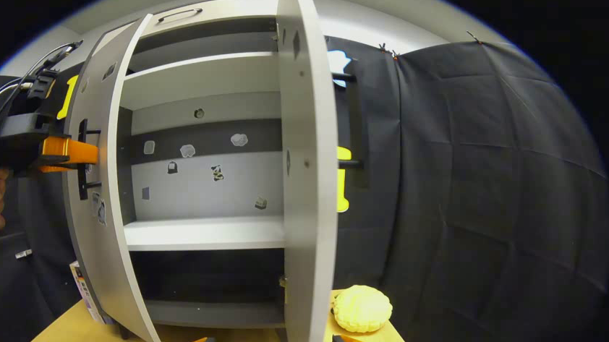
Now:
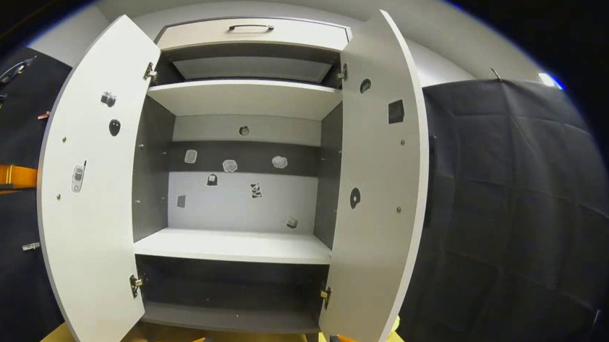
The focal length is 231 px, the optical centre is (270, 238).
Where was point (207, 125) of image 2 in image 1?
[162, 114]
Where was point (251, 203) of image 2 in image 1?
[214, 187]
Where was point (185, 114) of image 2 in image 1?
[140, 107]
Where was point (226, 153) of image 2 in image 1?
[184, 139]
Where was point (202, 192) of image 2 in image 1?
[164, 182]
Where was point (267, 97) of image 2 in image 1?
[210, 75]
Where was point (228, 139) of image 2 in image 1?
[184, 125]
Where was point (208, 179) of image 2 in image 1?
[168, 167]
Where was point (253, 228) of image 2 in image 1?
[219, 213]
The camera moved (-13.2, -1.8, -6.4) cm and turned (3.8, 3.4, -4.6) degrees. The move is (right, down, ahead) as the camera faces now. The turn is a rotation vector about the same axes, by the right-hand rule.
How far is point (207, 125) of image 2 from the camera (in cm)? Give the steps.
Same point in image 1: (162, 114)
Lens distortion: too large to triangulate
Estimated depth ~ 63.6 cm
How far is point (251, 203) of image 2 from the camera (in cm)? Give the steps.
Same point in image 1: (214, 187)
Lens distortion: too large to triangulate
Estimated depth ~ 70.6 cm
